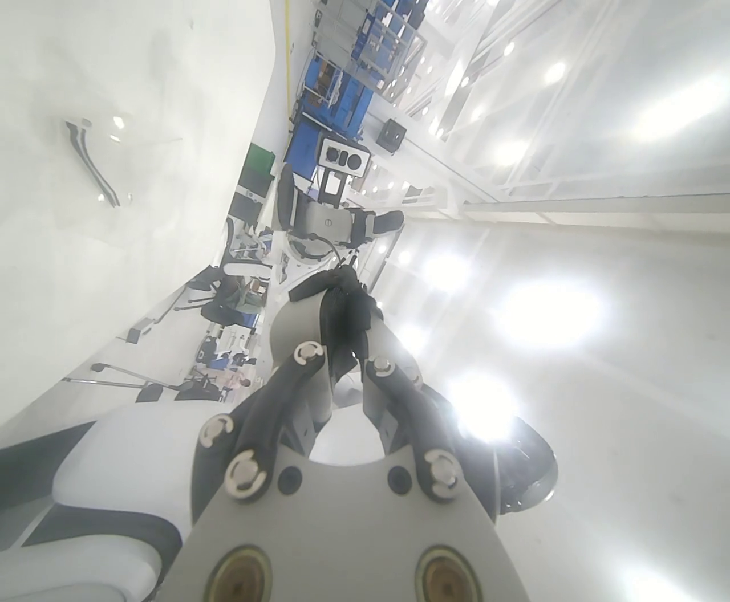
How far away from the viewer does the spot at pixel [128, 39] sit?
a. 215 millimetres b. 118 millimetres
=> a
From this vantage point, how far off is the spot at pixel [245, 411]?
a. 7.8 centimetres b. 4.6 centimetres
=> a
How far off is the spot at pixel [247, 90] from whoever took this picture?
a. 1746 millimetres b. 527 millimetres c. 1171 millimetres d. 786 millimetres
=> b
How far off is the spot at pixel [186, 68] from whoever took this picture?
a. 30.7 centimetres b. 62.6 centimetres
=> a
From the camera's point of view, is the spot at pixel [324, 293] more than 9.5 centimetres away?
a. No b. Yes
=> b
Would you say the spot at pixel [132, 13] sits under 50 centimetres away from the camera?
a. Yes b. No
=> a
